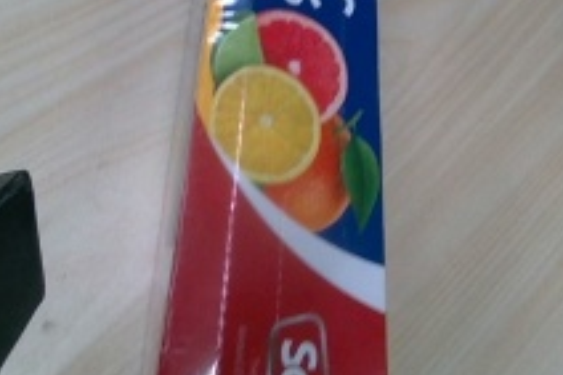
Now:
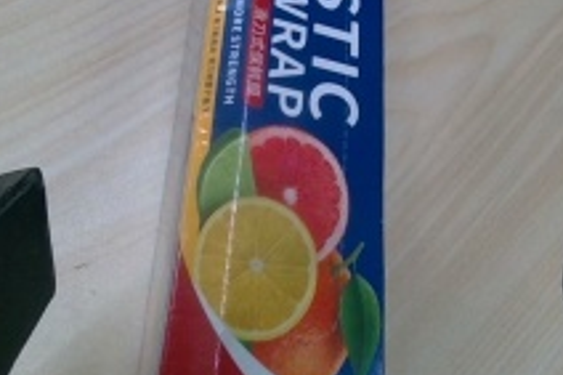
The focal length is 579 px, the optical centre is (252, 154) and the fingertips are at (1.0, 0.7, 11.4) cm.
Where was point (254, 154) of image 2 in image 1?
[261, 31]
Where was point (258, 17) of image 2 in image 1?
out of view
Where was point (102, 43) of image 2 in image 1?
out of view
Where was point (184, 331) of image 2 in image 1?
[203, 174]
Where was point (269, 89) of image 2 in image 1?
out of view
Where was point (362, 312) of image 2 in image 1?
[362, 168]
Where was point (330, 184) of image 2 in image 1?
[330, 61]
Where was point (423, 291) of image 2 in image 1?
[420, 197]
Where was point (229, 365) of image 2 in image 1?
[245, 203]
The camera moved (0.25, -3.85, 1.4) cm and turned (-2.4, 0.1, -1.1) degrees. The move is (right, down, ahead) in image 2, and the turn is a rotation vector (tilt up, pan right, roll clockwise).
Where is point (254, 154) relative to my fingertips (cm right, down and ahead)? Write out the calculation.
Match in image 1: (261, 31)
Lens distortion: small
Without the rotation = (261, 31) rotated by (2.4, -0.1, 1.1) degrees = (263, 6)
Shift in y = 6 − 154 = -148 px
Pixels from centre = 6 − 154 = -148 px
Depth = (focal length × move down − pixels from centre × move ahead) ÷ shift = (579 × (-3.85) − (-148) × 1.4) ÷ (-148) = (-2229.15 − (-207.2)) ÷ (-148) = -2021.95 ÷ (-148) = 13.7 cm
Right of the camera = (x − centre x) × depth ÷ focal length = (254 − 252) × 13.7 ÷ 579 = 0.0 cm
Down from the camera = (y − centre y) × depth ÷ focal length = (154 − 154) × 13.7 ÷ 579 = 0.0 cm
Offset = (right, down, depth) − fingertips = (0.0, 0.0, 13.7) − (1.0, 0.7, 11.4) = (-1.0, -0.7, 2.3) cm
Would the fingertips close on that exact spot? no
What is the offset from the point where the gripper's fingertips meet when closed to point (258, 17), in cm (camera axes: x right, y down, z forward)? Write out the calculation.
Match in image 1: out of view, so can't triangulate
Estimated depth ≈ 15.0 cm
Right of the camera = (x − centre x) × depth ÷ focal length = (258 − 252) × 15.0 ÷ 579 = 0.2 cm
Down from the camera = (y − centre y) × depth ÷ focal length = (17 − 154) × 15.0 ÷ 579 = -3.5 cm
Offset = (right, down, depth) − fingertips = (0.2, -3.5, 15.0) − (1.0, 0.7, 11.4) = (-0.8, -4.2, 3.6) cm
Would the fingertips close on that exact spot? no
